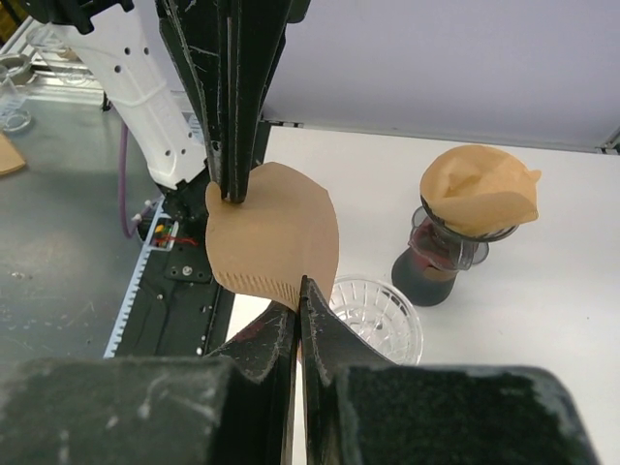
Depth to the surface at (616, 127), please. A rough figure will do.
Approx. 74 centimeters
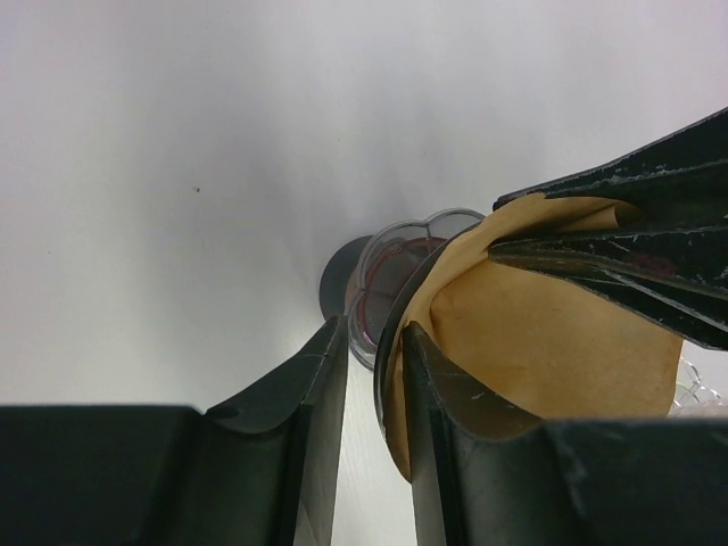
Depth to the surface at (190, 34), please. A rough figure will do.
Approx. 32 centimeters
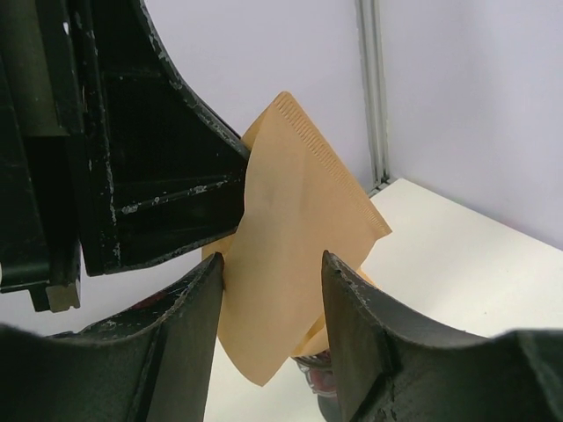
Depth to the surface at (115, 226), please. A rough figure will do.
Approx. 10 centimeters
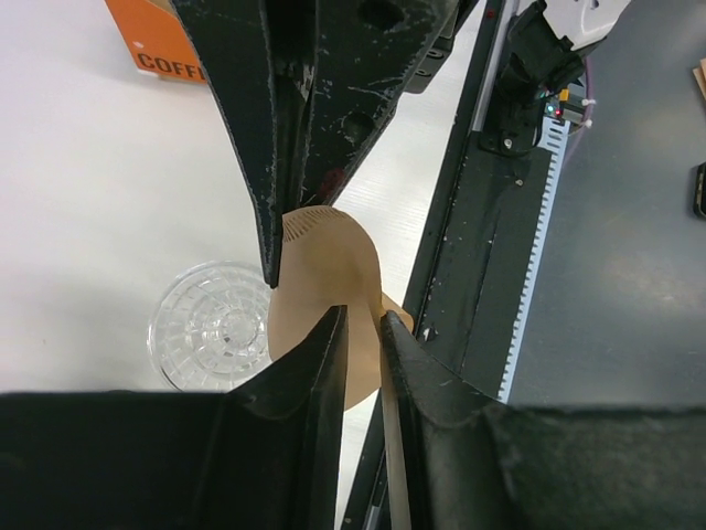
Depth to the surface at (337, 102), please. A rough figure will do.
Approx. 9 centimeters
